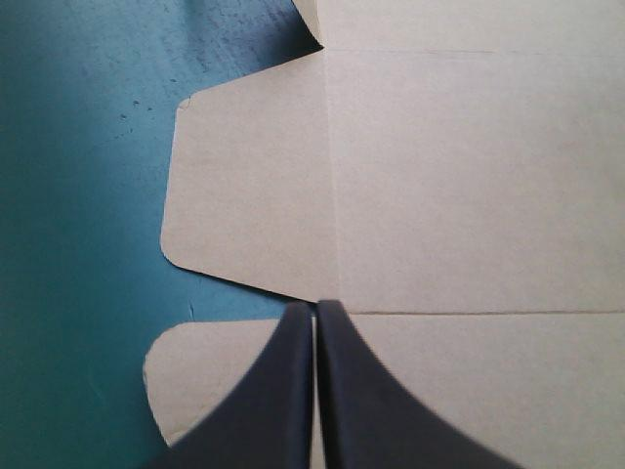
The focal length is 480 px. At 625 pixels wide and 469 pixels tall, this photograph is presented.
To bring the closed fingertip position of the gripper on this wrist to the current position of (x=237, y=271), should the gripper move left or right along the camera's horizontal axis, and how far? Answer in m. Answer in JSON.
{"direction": "left", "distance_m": 0.040}

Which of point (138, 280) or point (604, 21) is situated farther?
point (604, 21)

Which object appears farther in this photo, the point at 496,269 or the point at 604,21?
the point at 604,21

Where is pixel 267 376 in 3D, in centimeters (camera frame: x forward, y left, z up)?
(8.3, 0.7, -2.9)

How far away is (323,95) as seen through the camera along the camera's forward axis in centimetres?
32.8

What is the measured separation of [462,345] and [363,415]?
19.7 cm

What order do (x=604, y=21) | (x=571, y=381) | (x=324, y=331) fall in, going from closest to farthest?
(x=324, y=331), (x=571, y=381), (x=604, y=21)

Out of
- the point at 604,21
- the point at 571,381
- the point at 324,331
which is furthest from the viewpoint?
the point at 604,21

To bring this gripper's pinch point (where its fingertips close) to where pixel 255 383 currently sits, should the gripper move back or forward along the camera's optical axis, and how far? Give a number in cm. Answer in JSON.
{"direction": "back", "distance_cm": 3.9}

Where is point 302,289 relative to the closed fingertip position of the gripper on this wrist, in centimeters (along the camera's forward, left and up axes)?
(13.7, 0.5, -1.1)

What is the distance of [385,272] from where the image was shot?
0.266 metres

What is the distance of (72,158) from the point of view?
0.943ft

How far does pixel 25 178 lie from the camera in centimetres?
27.8

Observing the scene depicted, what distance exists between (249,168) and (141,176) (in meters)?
0.063

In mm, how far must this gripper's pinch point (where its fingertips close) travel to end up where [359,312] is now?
137

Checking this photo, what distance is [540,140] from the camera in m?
0.324

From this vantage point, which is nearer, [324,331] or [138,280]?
[324,331]

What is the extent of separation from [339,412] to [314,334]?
30 millimetres

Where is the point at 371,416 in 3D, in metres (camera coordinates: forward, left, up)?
(0.070, -0.009, -0.030)

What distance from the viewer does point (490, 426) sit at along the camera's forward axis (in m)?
0.231

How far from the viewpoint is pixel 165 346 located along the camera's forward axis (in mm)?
237

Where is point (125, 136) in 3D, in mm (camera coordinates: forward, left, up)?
(299, 113, 46)

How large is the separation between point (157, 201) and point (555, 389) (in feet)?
0.760

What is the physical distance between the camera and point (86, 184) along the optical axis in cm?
27.9

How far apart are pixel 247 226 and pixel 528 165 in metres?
0.184

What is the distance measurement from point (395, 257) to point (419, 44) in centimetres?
17.8

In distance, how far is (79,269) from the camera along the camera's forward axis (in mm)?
253
